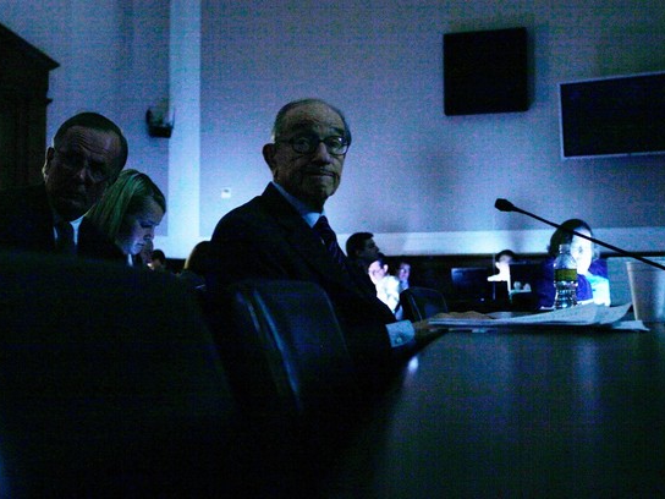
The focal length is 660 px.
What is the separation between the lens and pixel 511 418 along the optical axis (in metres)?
0.57

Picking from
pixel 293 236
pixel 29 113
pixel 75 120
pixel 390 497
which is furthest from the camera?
pixel 29 113

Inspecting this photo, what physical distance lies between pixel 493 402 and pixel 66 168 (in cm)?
172

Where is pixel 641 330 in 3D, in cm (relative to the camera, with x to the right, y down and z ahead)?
(68, 18, 145)

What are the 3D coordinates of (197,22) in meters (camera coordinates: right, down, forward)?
(-1.29, -2.17, 6.35)

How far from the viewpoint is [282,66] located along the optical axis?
614 centimetres

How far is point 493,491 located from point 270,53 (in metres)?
6.16

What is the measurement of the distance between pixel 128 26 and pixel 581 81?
4136mm

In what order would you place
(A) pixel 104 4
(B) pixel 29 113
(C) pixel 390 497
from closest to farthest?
1. (C) pixel 390 497
2. (B) pixel 29 113
3. (A) pixel 104 4

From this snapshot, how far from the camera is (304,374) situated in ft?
2.63

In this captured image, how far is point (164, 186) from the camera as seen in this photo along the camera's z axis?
20.7ft

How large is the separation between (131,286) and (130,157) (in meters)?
5.95

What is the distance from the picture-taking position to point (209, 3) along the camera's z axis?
20.8 ft

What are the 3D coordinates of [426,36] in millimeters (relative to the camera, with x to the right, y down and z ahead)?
(829, -1890, 5851)

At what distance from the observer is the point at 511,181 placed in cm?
555

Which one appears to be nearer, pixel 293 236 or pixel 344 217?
pixel 293 236

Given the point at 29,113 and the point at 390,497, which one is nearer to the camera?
the point at 390,497

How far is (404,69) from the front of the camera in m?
5.87

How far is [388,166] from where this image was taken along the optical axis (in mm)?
5827

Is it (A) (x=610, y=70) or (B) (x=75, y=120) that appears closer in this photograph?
(B) (x=75, y=120)

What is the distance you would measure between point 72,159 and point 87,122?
0.13 m

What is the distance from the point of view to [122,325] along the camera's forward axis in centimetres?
53

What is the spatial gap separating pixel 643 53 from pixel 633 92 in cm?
43
